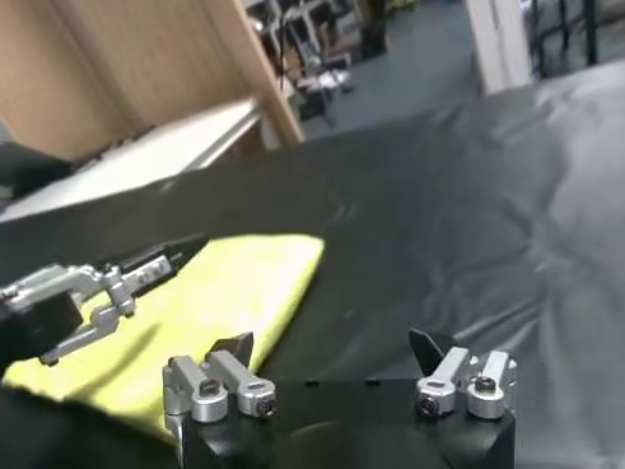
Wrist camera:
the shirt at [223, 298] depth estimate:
367 mm
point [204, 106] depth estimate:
1685 mm
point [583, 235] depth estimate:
298 mm
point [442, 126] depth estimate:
545 mm
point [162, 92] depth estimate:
1686 mm
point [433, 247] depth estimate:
353 mm
